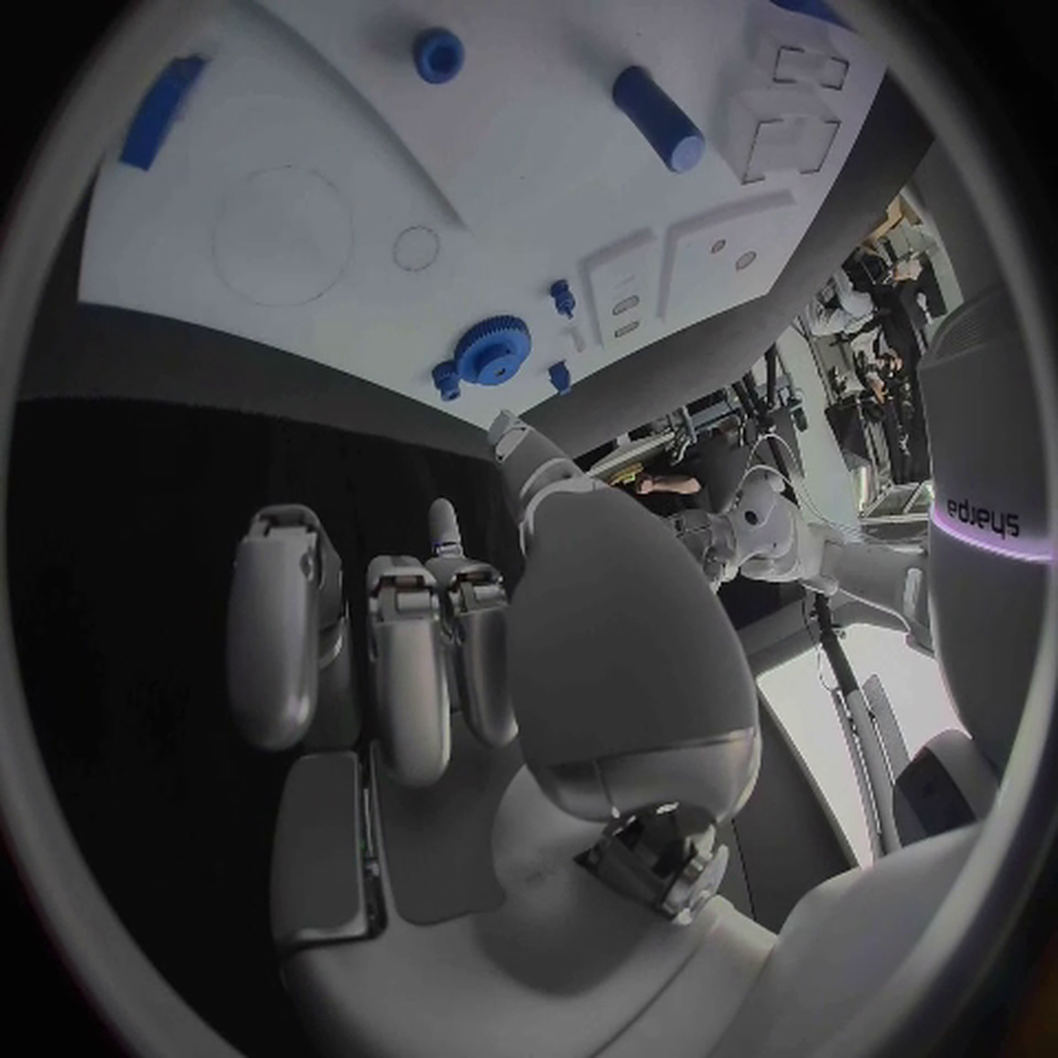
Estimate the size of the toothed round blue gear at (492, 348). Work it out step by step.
Real size ≈ 4.4 cm
Opposite edges: (492, 318), (492, 384)
Size in the image = 384 - 318 = 66 px
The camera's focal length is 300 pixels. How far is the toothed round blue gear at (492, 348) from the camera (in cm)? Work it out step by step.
Distance from the camera = focal length × real size / size in the image = 300 × 4.4 / 66 = 20.0 cm
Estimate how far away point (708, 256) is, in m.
0.164
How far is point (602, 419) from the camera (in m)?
0.535
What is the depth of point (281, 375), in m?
0.139
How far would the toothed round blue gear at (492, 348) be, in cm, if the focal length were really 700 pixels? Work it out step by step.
Distance from the camera = focal length × real size / size in the image = 700 × 4.4 / 66 = 46.7 cm
